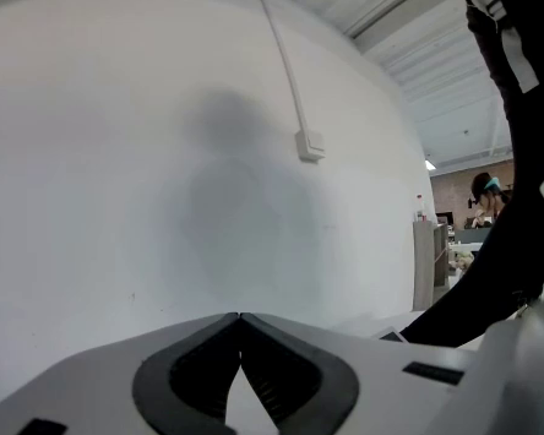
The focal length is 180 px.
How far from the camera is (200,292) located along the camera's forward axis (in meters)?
0.364

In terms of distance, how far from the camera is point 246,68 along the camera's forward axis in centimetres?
50.2

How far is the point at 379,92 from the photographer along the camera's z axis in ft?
3.845

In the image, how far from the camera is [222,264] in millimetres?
398

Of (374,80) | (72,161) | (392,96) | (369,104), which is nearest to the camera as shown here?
(72,161)

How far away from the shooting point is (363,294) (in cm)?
71.0

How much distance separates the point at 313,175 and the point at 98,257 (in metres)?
0.609

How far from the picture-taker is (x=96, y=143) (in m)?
0.265

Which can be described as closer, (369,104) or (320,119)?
(320,119)

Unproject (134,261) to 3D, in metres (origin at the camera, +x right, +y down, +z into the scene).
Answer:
(-0.266, 0.087, 0.295)

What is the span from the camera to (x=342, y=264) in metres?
0.640

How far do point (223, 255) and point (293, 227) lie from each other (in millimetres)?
217

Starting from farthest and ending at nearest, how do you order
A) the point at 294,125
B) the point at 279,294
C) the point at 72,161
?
the point at 294,125 > the point at 279,294 > the point at 72,161

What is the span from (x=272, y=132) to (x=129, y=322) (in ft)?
1.962

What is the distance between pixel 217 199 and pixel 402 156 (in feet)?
4.484

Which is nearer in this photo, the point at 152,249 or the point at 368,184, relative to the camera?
the point at 152,249

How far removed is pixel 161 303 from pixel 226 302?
0.145m

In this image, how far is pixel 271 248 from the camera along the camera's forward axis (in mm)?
476

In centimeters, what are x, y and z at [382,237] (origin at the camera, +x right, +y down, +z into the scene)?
(53.2, 9.1, 84.1)

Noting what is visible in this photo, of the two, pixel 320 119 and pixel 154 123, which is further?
pixel 320 119

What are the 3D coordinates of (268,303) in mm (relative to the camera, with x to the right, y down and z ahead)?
(-4, 223, 457)

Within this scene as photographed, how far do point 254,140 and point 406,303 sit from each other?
128.5 cm

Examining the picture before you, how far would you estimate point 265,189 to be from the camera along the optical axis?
48.4cm
